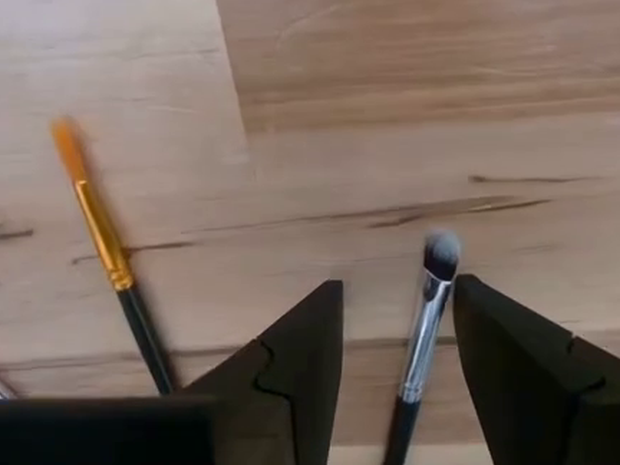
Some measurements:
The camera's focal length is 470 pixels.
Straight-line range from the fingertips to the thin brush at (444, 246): 0.7 inches.
